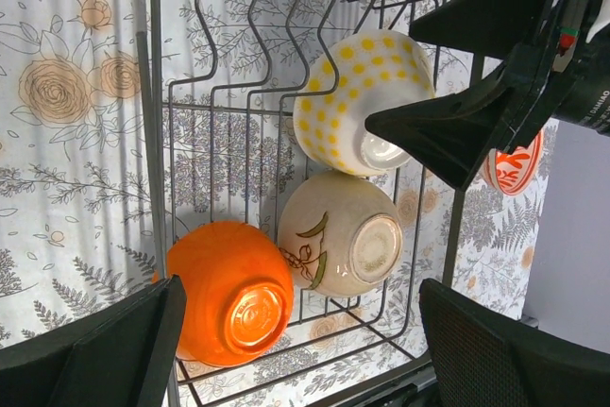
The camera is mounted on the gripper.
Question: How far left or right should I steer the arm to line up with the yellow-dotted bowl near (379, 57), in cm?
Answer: 5.3 centimeters to the right, more or less.

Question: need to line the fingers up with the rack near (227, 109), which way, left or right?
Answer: Left, that's it.

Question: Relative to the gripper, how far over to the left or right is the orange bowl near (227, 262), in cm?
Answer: I'd say 5.2 centimeters to the left.

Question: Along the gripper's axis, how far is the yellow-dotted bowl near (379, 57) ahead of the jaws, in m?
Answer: Something like 0.190 meters.

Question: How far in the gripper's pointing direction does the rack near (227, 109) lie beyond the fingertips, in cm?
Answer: Around 19.9 centimeters forward.

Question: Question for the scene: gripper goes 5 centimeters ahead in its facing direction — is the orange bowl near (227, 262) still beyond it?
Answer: yes

